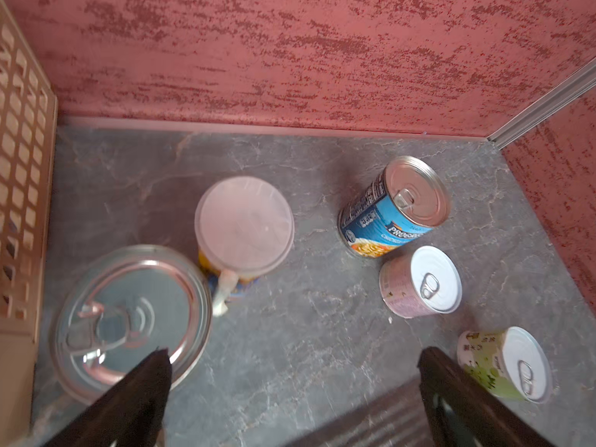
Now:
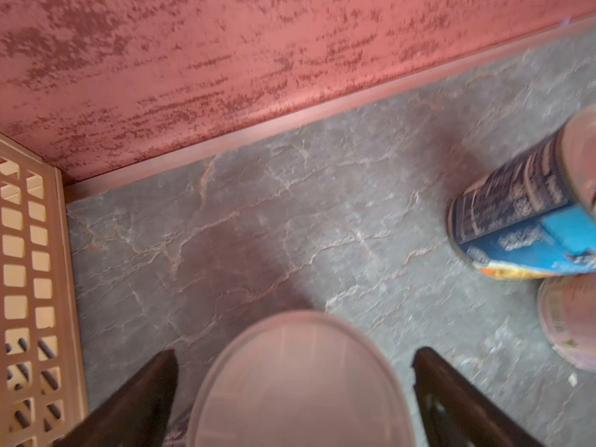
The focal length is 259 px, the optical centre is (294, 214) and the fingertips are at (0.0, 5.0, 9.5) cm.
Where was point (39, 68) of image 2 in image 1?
[98, 26]
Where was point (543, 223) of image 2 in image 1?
[376, 207]
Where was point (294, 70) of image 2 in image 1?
[263, 97]
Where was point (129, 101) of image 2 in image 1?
[145, 71]
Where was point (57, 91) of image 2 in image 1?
[98, 44]
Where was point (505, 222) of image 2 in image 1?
[363, 209]
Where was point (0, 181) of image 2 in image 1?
[27, 85]
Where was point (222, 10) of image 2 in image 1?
[231, 44]
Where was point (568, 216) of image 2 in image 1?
[384, 201]
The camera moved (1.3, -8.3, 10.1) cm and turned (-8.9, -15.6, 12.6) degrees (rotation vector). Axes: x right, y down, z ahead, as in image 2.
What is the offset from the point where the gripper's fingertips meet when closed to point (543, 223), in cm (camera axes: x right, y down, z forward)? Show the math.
Same point in image 1: (376, 207)
Lens distortion: small
Without the rotation = (376, 207) rotated by (8.9, 15.6, -12.6) degrees = (457, 133)
Shift in y = 133 - 223 = -90 px
Pixels from centre = 133 - 214 = -81 px
Depth = (focal length · move down - pixels from centre · move ahead) / shift = (259 · (-8.3) - (-81) · 10.1) / (-90) = (-2149.7 - (-818.1)) / (-90) = -1331.6 / (-90) = 14.8 cm
Right of the camera = (x - centre x) · depth / focal length = (543 - 294) · 14.8 / 259 = 14.2 cm
Down from the camera = (y - centre y) · depth / focal length = (223 - 214) · 14.8 / 259 = 0.5 cm
Offset = (right, down, depth) - fingertips = (14.2, 0.5, 14.8) - (0.0, 5.0, 9.5) = (14.2, -4.5, 5.3) cm
Between the fingers? no
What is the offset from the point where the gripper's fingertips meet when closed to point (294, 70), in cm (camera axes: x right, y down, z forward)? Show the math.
Same point in image 1: (263, 97)
Lens distortion: small, but non-square pixels can throw off triangulation
Estimated depth ≈ 25.2 cm
Right of the camera ≈ 0.0 cm
Down from the camera ≈ -13.2 cm
Offset = (right, down, depth) - fingertips = (0.0, -13.2, 25.2) - (0.0, 5.0, 9.5) = (0.0, -18.2, 15.7) cm
Between the fingers? no
